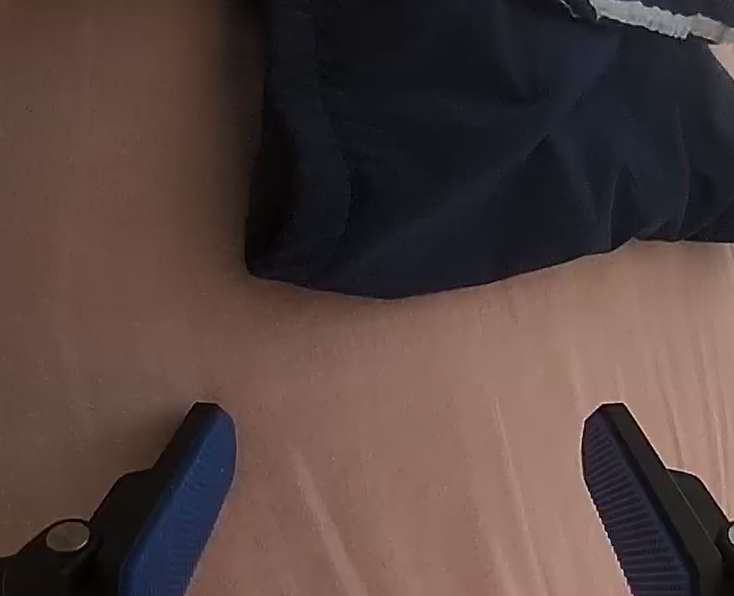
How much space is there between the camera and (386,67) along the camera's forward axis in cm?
14.1

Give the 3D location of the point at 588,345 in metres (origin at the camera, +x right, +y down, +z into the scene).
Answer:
(0.078, 0.018, 0.209)

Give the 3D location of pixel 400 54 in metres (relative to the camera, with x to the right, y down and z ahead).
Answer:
(0.008, -0.059, 0.142)

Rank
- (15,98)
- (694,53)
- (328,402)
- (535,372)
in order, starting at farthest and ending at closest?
(694,53)
(535,372)
(328,402)
(15,98)

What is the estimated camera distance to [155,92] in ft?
0.44

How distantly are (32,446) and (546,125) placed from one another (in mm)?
156

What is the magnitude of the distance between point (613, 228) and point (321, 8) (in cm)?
12.7

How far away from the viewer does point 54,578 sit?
0.229ft

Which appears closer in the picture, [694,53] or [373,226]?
[373,226]

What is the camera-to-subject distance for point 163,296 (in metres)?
0.13

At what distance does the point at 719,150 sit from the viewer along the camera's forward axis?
0.787 feet

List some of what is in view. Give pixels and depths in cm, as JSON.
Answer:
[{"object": "pink-sheeted bed", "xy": [33, 193], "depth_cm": 11.6}, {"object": "folded navy shorts", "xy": [495, 112], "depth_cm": 15.8}]

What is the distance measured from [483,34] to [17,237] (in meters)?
0.12

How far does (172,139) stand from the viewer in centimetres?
13.5

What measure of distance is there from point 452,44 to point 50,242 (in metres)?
0.11

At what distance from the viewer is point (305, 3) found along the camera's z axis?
13.2 centimetres

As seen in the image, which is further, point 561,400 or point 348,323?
point 561,400

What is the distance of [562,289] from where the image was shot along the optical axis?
0.20 metres
